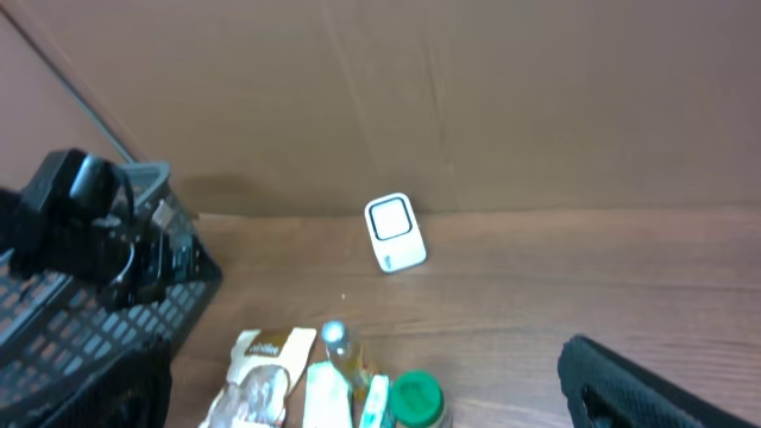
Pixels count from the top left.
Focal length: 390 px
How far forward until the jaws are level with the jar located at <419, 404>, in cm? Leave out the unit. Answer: 25.4
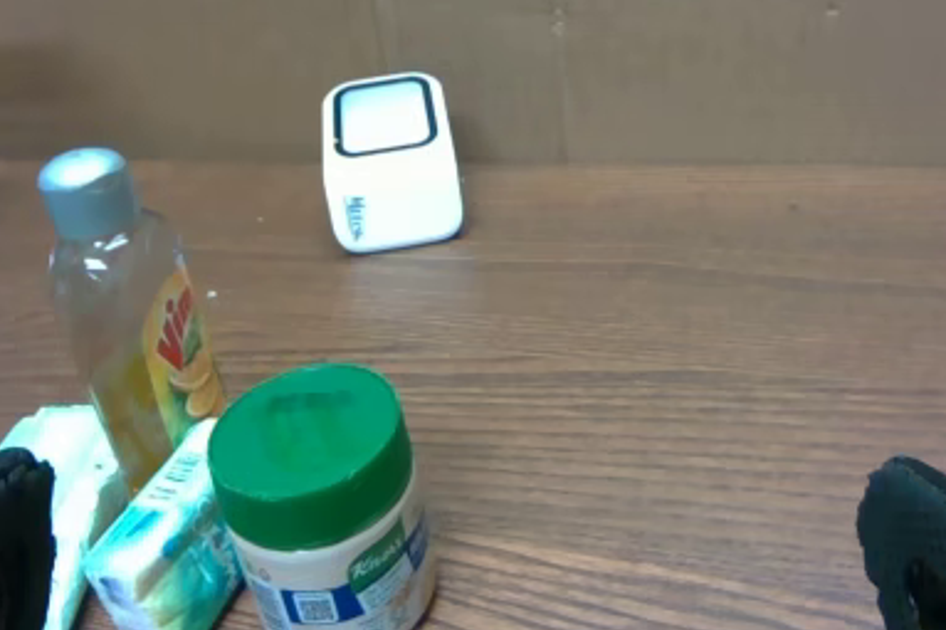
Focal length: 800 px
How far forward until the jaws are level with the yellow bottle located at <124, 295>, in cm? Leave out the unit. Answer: 19.0
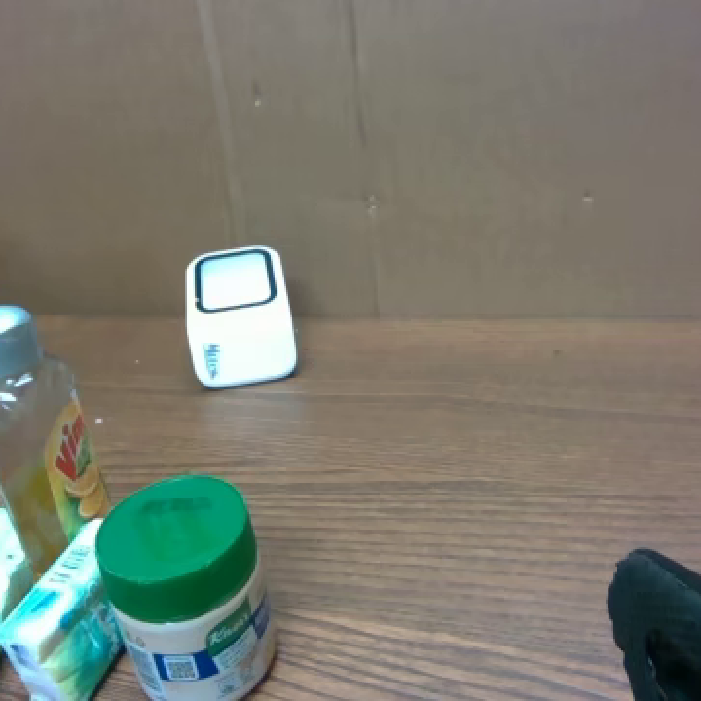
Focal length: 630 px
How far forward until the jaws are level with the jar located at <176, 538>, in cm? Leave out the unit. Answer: 13.5
